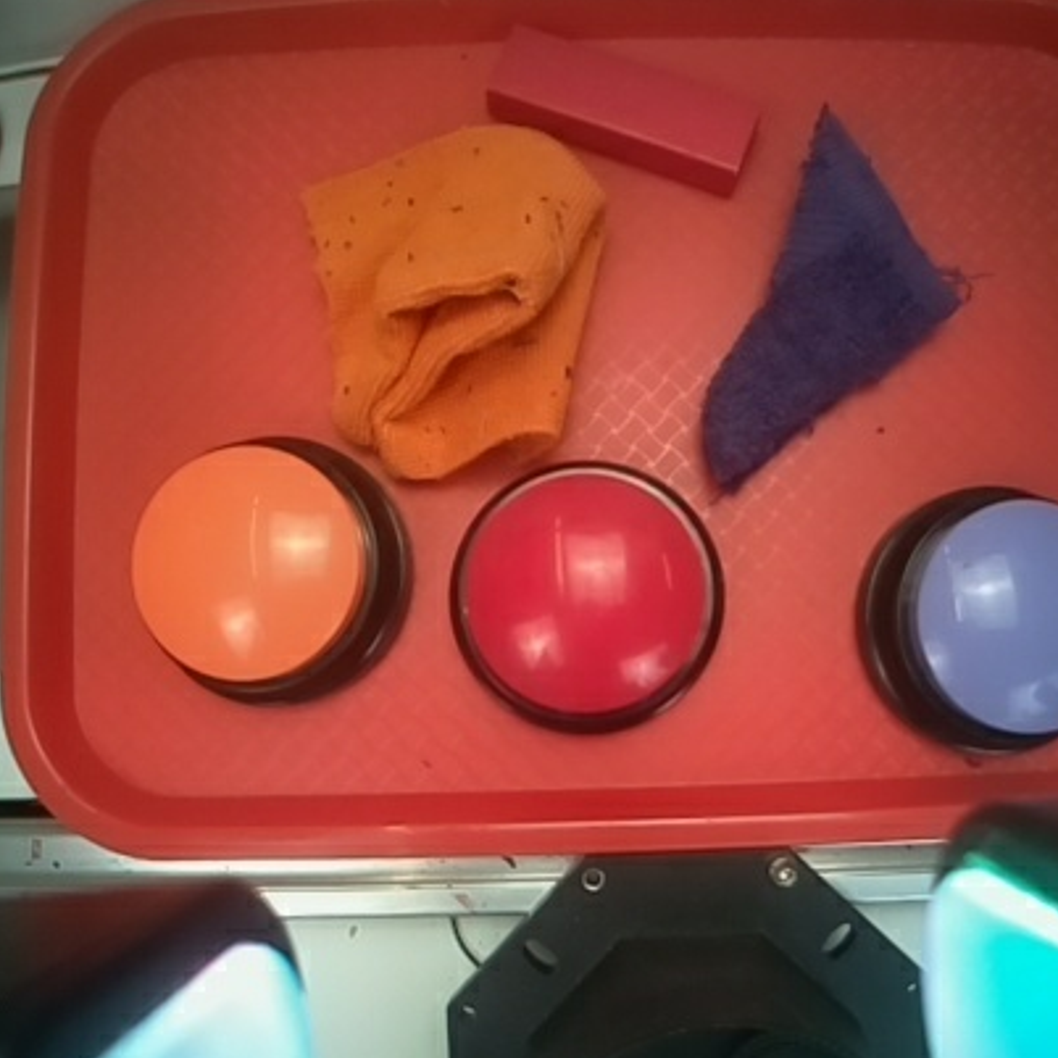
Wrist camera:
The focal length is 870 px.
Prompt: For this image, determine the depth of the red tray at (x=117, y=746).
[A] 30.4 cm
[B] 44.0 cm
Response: [A] 30.4 cm

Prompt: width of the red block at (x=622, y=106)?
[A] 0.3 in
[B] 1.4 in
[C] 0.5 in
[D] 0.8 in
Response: [B] 1.4 in

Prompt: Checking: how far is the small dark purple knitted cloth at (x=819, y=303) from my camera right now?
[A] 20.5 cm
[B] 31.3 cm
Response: [B] 31.3 cm

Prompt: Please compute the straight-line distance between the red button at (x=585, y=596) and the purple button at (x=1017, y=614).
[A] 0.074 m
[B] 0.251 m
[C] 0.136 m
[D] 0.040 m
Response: [C] 0.136 m

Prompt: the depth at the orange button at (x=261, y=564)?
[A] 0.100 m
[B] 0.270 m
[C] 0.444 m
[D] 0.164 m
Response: [B] 0.270 m

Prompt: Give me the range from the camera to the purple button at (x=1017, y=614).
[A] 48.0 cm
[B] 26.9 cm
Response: [B] 26.9 cm

